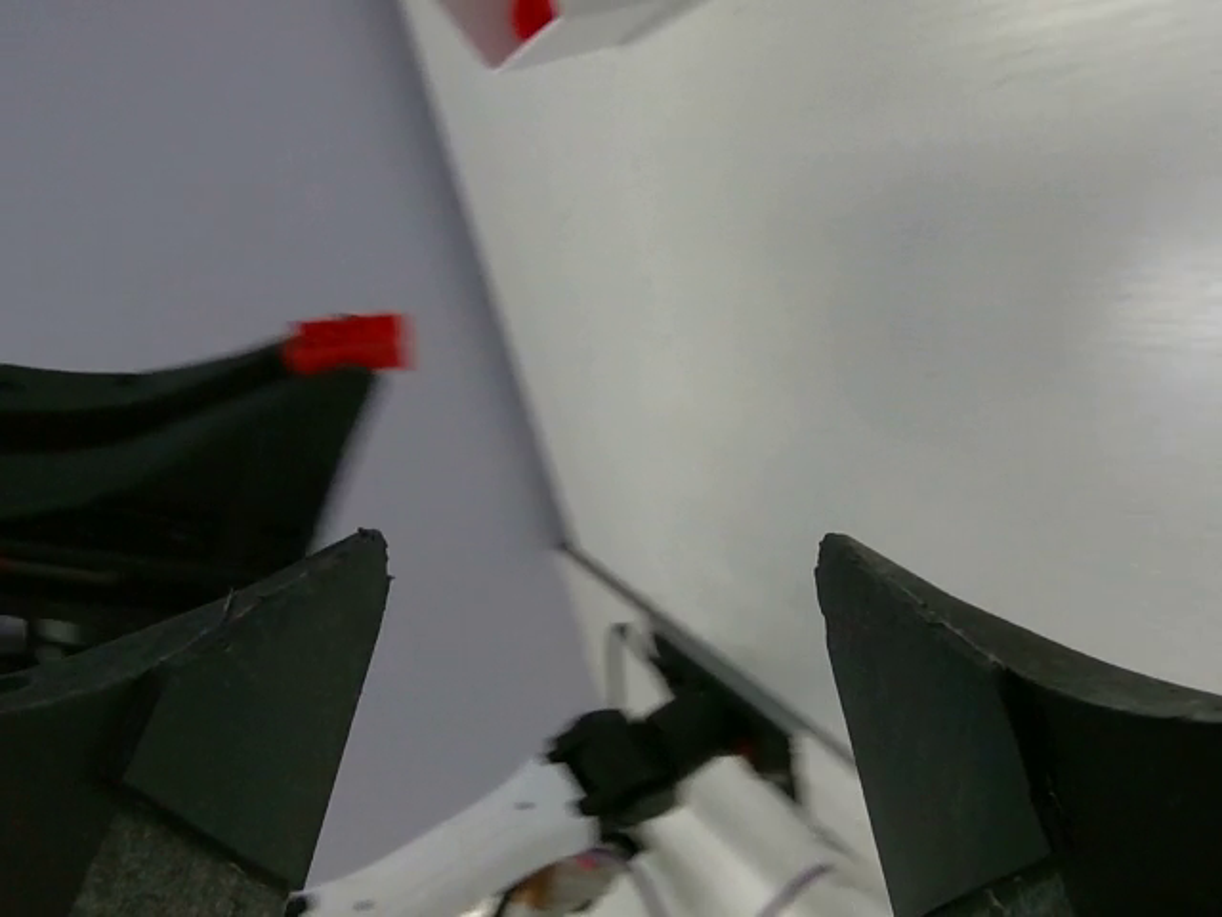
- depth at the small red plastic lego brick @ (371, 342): 8.3 in
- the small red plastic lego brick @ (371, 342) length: 1.5 in
